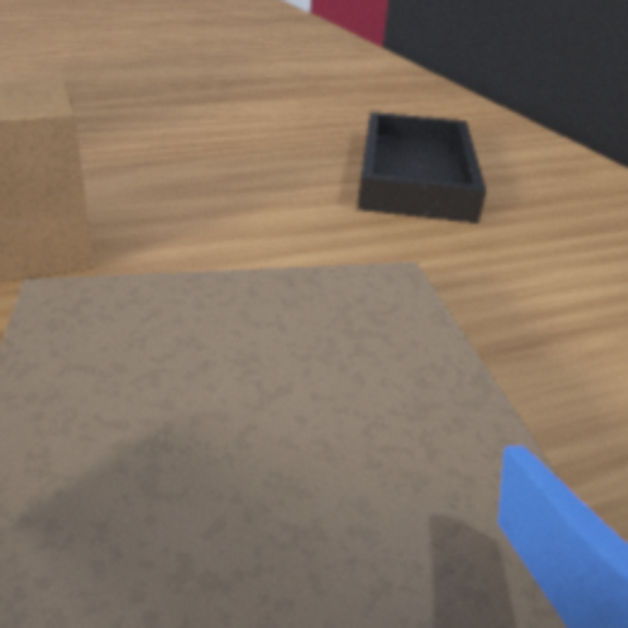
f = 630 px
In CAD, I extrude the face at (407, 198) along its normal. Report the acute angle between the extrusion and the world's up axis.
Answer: 90 deg
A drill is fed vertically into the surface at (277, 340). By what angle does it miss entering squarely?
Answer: 0 deg
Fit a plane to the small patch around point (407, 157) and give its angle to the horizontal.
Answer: 0 deg
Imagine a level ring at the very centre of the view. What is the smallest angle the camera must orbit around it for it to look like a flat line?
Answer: 35 deg
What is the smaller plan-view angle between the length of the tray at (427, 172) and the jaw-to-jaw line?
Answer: 79 deg
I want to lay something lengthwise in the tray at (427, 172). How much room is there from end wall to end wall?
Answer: 98 mm
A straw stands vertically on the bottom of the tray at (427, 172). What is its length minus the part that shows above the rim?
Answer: 13 mm
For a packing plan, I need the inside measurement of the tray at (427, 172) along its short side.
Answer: 50 mm
